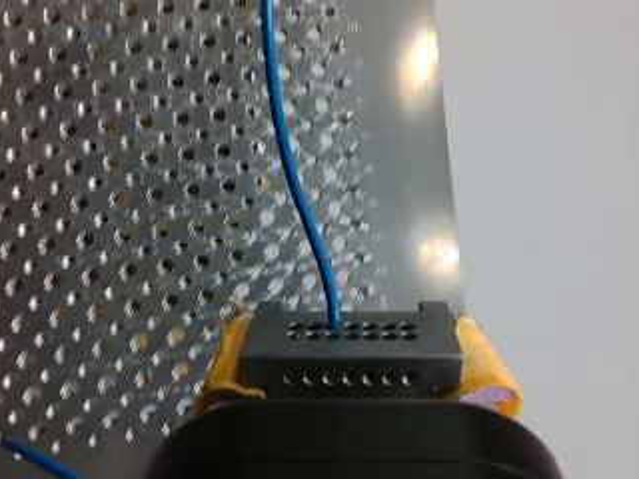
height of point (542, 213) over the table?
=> About 0.0 inches
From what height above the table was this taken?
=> About 14.1 inches
